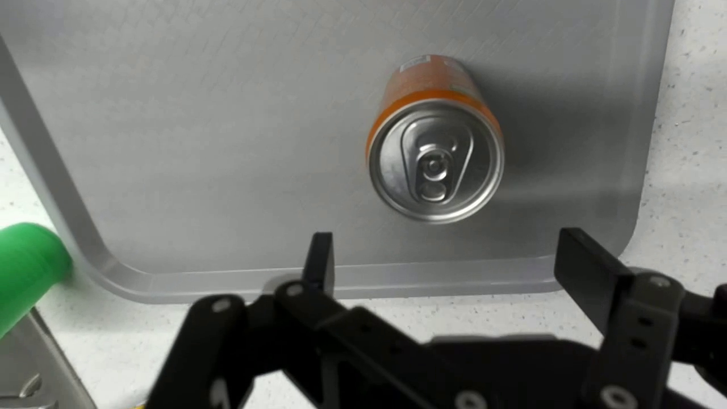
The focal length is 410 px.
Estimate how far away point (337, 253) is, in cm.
31.6
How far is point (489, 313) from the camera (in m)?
0.33
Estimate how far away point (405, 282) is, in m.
0.31
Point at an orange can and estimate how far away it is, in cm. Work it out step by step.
Position in the image: (435, 145)
Edge pixels: (376, 117), (503, 164)
Span in the image = √((503 − 376)² + (164 − 117)²) = 135 px
Actual span ≈ 5.3 cm
Depth = focal length × actual span ÷ span in the image = 410 × 5.3 ÷ 135 = 16.1 cm
